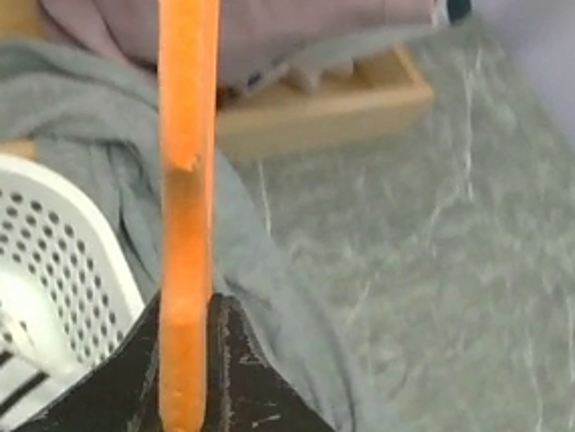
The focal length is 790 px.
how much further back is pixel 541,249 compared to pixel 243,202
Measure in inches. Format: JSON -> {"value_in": 7.4}
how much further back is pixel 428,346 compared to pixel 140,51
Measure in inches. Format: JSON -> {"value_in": 3.3}
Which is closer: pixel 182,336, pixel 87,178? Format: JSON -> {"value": "pixel 182,336"}
